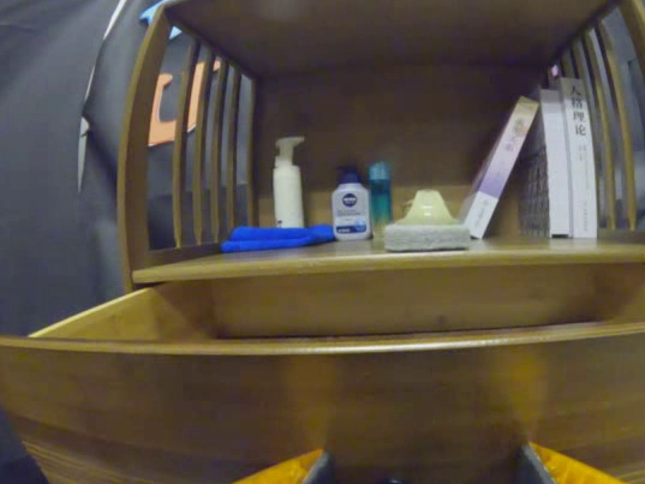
distant one of the blue cloth located at (275, 237), the point at (358, 82) - The point at (358, 82)
the point at (351, 279) distance from lens - 0.40m
the countertop located at (557, 251) range from camera - 0.29m
distance camera to the point at (435, 108) - 0.64m
larger camera distance the point at (549, 432) or the point at (435, 169) - The point at (435, 169)
the point at (529, 363) z distance from camera - 0.12m
depth to the point at (501, 459) - 0.12m
3D distance between the point at (435, 108) and the blue cloth located at (275, 237) - 0.38m
